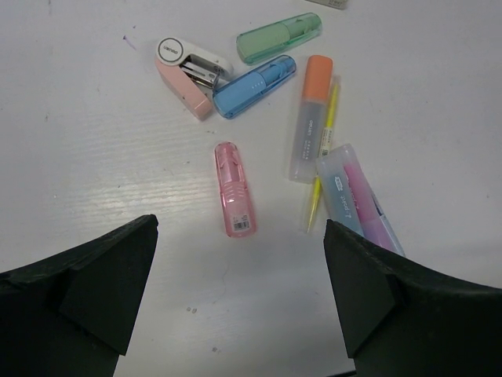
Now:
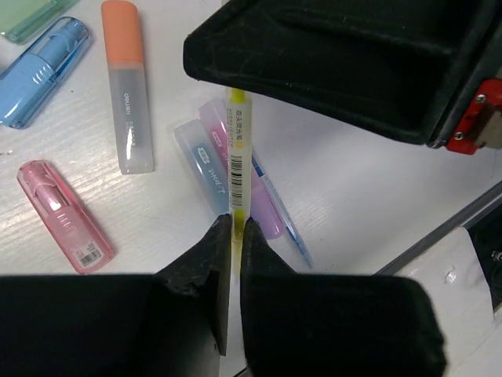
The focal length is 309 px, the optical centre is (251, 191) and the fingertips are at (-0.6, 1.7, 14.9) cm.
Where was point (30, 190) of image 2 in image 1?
[220, 161]
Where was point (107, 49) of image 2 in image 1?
[304, 85]
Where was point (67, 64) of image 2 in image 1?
[275, 84]
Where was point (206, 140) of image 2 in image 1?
[341, 173]
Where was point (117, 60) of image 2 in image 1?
[310, 95]
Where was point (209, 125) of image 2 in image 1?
[344, 162]
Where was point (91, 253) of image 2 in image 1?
[243, 222]
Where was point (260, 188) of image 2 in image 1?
[378, 222]
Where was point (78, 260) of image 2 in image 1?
[232, 224]
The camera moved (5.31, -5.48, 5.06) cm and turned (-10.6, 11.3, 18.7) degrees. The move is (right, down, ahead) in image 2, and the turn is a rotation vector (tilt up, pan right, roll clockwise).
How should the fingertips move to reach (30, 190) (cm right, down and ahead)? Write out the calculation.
Match in image 1: (220, 161)
Lens distortion: small
Without the rotation = (220, 161) rotated by (10.6, -11.3, -18.7) degrees = (137, 123)
Shift in x = 137 - 30 = 107 px
Pixels from centre = 137 - 251 = -114 px
Depth = (focal length * move right - pixels from centre * move ahead) / shift = (309 * 5.31 - (-114) * 5.06) / 107 = (1640.79 - (-576.84)) / 107 = 2217.63 / 107 = 20.7 cm
Right of the camera = (x - centre x) * depth / focal length = (30 - 251) * 20.7 / 309 = -14.8 cm
Down from the camera = (y - centre y) * depth / focal length = (190 - 191) * 20.7 / 309 = -0.1 cm
From the fingertips = (right, down, depth) - fingertips = (-14.8, -0.1, 20.7) - (-0.6, 1.7, 14.9) = (-14.2, -1.8, 5.8) cm
Would closing now pinch that exact spot? no
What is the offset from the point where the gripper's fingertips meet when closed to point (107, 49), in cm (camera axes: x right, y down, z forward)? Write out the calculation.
Match in image 1: (304, 85)
Lens distortion: small
Without the rotation = (304, 85) rotated by (10.6, -11.3, -18.7) degrees = (196, 15)
Shift in x = 196 - 107 = 89 px
Pixels from centre = 196 - 251 = -55 px
Depth = (focal length * move right - pixels from centre * move ahead) / shift = (309 * 5.31 - (-55) * 5.06) / 89 = (1640.79 - (-278.3)) / 89 = 1919.09 / 89 = 21.6 cm
Right of the camera ~ -10.2 cm
Down from the camera ~ -10.0 cm
From the fingertips = (right, down, depth) - fingertips = (-10.2, -10.0, 21.6) - (-0.6, 1.7, 14.9) = (-9.6, -11.7, 6.7) cm
Would closing now pinch that exact spot? no
